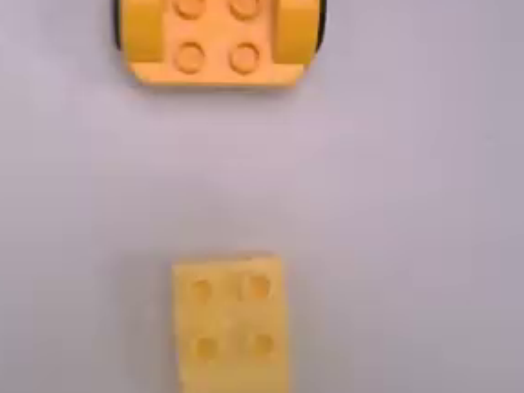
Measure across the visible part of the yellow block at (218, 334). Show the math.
True span ~ 3.2 cm
Edge pixels: (176, 337), (287, 330)
Span in the image = sqrt((287 - 176)**2 + (337 - 330)**2) = 111 px
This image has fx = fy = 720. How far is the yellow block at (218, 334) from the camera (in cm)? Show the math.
Distance = focal length * true span / span in the image = 720 * 3.2 / 111 = 20.8 cm
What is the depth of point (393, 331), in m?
0.23
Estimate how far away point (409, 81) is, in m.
0.23
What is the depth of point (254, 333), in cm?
20.2
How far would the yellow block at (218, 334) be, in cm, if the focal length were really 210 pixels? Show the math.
Distance = focal length * true span / span in the image = 210 * 3.2 / 111 = 6.1 cm
